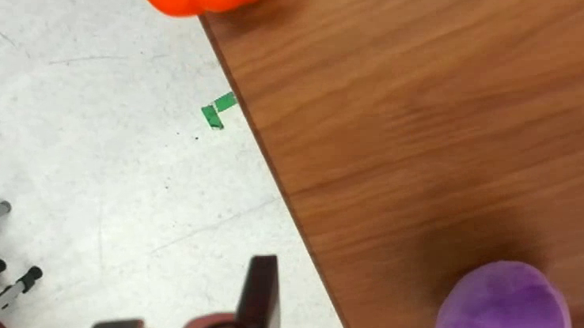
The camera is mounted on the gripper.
The distance from the camera to the surface at column 275, row 174 is 0.302 m.
From where the picture was taken, the surface at column 499, row 43 is about 0.264 m away.
The real-world distance between the surface at column 499, row 43 and the surface at column 16, row 103 is approximately 1.101 m.
Between the surface at column 582, row 254 and the surface at column 142, row 160, the lens is nearest to the surface at column 582, row 254.
